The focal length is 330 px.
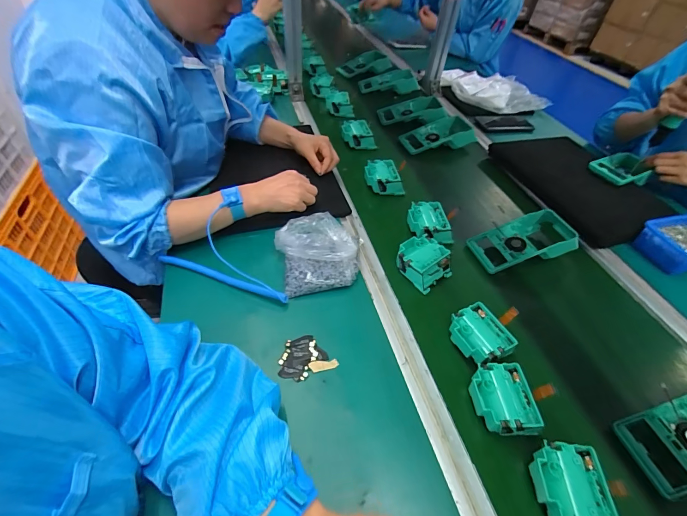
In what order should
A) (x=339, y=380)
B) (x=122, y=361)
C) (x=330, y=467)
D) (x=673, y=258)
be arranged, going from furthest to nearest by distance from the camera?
(x=673, y=258) > (x=339, y=380) > (x=330, y=467) > (x=122, y=361)

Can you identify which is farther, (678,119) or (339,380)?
(678,119)

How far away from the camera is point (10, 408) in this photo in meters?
0.193

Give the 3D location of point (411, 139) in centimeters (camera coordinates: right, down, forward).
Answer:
(17.6, -30.5, 86.7)

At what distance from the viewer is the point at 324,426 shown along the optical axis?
39.0cm

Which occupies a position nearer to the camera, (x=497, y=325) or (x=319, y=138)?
(x=497, y=325)

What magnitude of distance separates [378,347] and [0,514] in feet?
1.182

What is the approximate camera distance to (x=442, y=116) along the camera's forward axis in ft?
2.970

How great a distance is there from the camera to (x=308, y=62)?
44.84 inches

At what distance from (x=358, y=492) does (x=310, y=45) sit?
1423mm

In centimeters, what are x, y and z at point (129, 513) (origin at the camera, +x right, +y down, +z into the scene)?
(-17.2, 20.6, 27.0)

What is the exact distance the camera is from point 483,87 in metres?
1.089

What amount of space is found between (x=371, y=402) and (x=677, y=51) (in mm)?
1104

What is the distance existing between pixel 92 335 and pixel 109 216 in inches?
10.34

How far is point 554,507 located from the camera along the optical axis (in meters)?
0.328

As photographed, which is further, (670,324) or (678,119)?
(678,119)

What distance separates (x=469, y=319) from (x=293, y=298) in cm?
25.3

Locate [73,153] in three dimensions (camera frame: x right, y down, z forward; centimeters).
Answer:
(-35.1, -13.6, 43.5)

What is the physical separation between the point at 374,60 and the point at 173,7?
890 millimetres

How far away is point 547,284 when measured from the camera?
0.568 m

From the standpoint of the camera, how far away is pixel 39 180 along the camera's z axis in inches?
48.40

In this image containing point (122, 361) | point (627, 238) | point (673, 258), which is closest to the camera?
point (122, 361)

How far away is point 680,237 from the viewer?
0.652m
